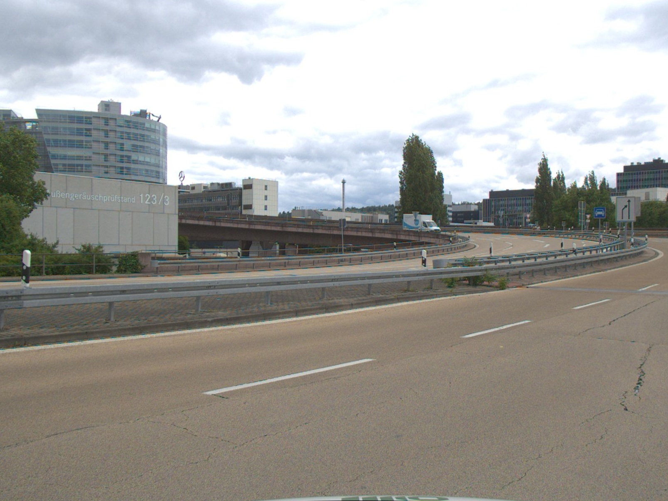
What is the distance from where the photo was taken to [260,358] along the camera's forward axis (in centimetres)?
922

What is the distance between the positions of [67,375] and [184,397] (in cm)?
187

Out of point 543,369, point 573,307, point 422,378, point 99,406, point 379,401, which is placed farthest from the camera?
point 573,307

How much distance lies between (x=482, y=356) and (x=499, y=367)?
0.94 m

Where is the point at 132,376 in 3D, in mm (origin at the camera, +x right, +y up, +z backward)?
(-2288, -1371, -7771)

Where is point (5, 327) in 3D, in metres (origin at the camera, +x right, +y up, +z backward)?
(-5.14, -1.15, -10.78)

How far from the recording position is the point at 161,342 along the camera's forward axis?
34.6 feet

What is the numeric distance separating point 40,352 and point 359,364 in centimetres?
433

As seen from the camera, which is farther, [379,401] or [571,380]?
[571,380]

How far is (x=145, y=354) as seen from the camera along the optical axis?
9.38 metres

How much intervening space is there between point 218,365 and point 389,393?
2507 millimetres

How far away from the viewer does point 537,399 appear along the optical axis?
22.7ft

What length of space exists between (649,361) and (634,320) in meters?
4.98

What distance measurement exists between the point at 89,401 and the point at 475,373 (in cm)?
448

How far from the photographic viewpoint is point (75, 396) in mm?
6765

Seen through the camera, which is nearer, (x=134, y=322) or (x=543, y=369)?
(x=543, y=369)

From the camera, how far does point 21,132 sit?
6211 centimetres

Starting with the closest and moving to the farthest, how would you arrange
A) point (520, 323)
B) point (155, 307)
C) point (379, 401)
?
point (379, 401), point (520, 323), point (155, 307)

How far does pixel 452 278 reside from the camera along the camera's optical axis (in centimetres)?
2231

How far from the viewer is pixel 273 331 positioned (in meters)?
12.0

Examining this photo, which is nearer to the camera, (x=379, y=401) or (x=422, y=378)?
(x=379, y=401)

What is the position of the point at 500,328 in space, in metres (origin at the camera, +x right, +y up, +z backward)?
(3.19, -1.43, -12.84)

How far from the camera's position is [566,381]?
7.91 m
